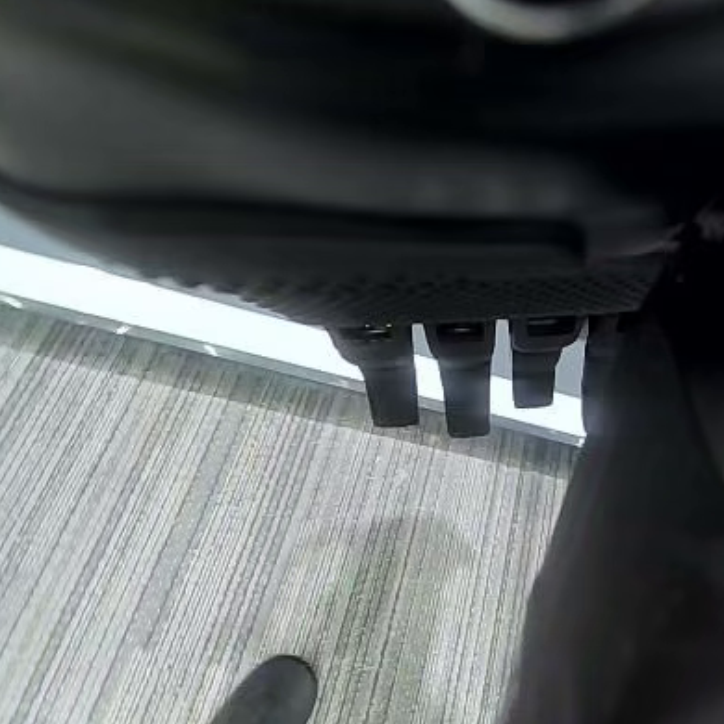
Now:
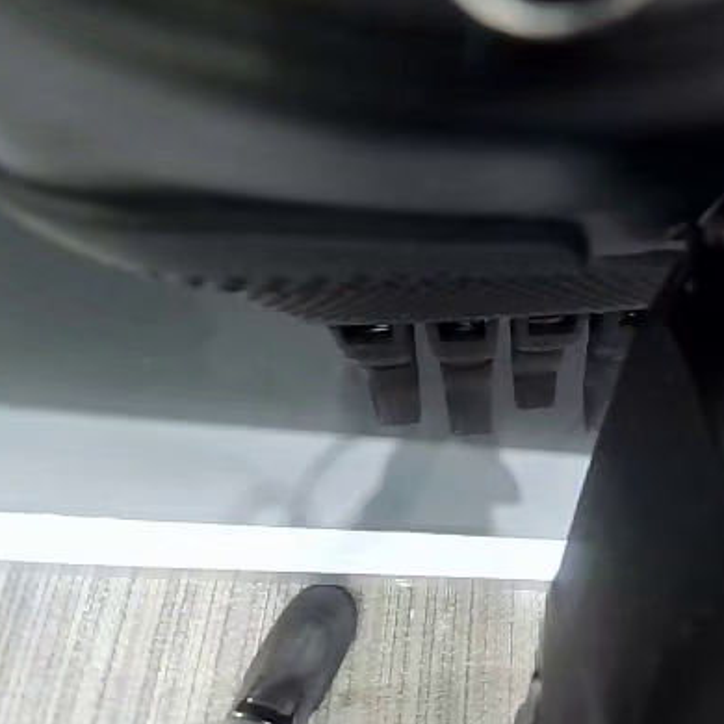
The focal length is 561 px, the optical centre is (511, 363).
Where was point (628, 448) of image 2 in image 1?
on the gripper
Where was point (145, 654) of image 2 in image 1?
[139, 449]
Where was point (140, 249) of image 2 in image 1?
on the gripper
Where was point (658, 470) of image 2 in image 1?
on the gripper
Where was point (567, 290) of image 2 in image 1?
on the gripper
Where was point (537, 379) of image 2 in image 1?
on the gripper
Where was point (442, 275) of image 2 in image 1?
on the gripper
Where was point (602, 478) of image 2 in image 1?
on the gripper
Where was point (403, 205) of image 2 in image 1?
on the gripper
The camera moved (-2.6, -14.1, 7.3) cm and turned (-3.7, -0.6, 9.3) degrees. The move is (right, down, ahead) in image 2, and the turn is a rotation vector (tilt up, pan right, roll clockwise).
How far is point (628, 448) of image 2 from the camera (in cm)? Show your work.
Same point in image 1: it moves with the camera, so can't triangulate
Depth ≈ 6.6 cm
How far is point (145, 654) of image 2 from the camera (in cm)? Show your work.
Same point in image 1: (139, 449)
Lens distortion: small
Corrected for the turn = (139, 449) rotated by (3.7, 0.6, -9.3) degrees = (167, 469)
Parallax in y = 469 - 654 = -185 px
Pixels from centre = 469 - 363 = 106 px
Depth = (focal length · move down - pixels from centre · move ahead) / parallax = (561 · (-14.1) - 106 · 7.3) / (-185) = (-7910.1 - 773.8) / (-185) = -8683.9 / (-185) = 46.9 cm
